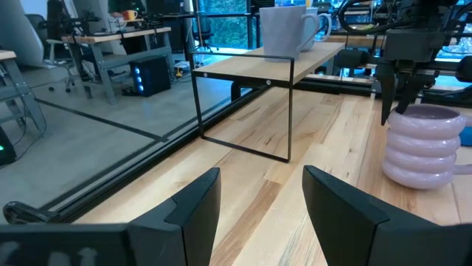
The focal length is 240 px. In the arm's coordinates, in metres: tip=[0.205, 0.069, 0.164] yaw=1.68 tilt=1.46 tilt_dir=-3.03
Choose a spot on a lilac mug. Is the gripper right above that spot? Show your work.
Lilac mug: pixel (423, 140)
Spot straight below the gripper: below the picture
Gap right in the picture ≈ 0.224 m
Gap up in the picture ≈ 0.179 m
Picture right, in the arm's axes = (cos(yaw), sin(yaw)) = (cos(1.68), sin(1.68)) = (-0.109, 0.994)
Picture up, in the arm's axes = (-sin(yaw), cos(yaw)) = (-0.994, -0.109)
Move = gap right × picture right + gap up × picture up = 0.224 × (-0.109, 0.994) + 0.179 × (-0.994, -0.109) = (-0.202, 0.203) m
Goal = tip + move = (0.205, 0.069) + (-0.202, 0.203) = (0.003, 0.272) m
Length of the move = √((-0.202)² + 0.203²) = 0.286 m
Lined up (within 0.02 m)? 0.286 ≥ 0.02, so no
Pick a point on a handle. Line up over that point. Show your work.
Handle: pixel (305, 15)
Spot straight below the gripper: below the picture
Gap right in the picture ≈ 0.110 m
Gap up in the picture ≈ 0.392 m
Picture right, in the arm's axes = (cos(yaw), sin(yaw)) = (cos(1.68), sin(1.68)) = (-0.109, 0.994)
Picture up, in the arm's axes = (-sin(yaw), cos(yaw)) = (-0.994, -0.109)
Move = gap right × picture right + gap up × picture up = 0.110 × (-0.109, 0.994) + 0.392 × (-0.994, -0.109) = (-0.402, 0.067) m
Goal = tip + move = (0.205, 0.069) + (-0.402, 0.067) = (-0.197, 0.136) m
Length of the move = √((-0.402)² + 0.067²) = 0.408 m
Lined up to begin with (within 0.02 m)? 0.408 ≥ 0.02, so no
